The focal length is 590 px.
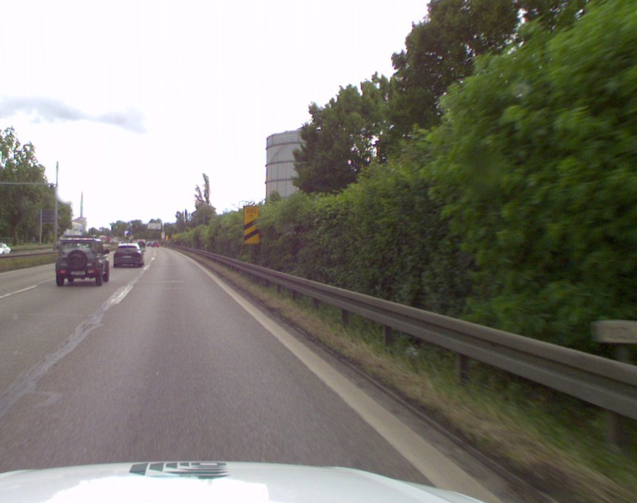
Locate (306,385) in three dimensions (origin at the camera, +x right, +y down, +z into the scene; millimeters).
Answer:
(-201, 1414, 6547)

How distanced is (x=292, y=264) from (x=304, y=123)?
1550 cm

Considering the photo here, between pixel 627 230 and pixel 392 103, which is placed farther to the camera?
pixel 392 103

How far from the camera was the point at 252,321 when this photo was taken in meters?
11.5

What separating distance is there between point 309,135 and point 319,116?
1.18 metres

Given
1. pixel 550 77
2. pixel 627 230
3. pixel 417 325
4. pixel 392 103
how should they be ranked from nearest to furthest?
pixel 627 230, pixel 550 77, pixel 417 325, pixel 392 103

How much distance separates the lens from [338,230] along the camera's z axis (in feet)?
43.3

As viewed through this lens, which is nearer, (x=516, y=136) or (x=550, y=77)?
(x=550, y=77)

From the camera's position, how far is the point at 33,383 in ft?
19.6

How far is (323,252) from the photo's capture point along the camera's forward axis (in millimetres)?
14710

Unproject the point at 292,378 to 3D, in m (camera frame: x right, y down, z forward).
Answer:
(-0.36, 1.41, 6.78)

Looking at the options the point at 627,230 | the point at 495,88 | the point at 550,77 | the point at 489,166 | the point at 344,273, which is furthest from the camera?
the point at 344,273

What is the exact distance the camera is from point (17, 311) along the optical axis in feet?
38.9

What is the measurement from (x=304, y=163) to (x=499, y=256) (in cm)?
2614

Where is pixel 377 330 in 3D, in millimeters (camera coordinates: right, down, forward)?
(706, 1116, 8943)

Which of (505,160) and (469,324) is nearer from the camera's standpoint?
(505,160)

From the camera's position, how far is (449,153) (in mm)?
6621

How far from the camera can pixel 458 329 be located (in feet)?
19.8

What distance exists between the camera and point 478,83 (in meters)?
6.43

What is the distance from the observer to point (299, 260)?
16361 mm

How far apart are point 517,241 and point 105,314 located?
8.92 metres

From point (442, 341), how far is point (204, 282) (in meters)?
16.5

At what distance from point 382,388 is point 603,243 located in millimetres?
2385
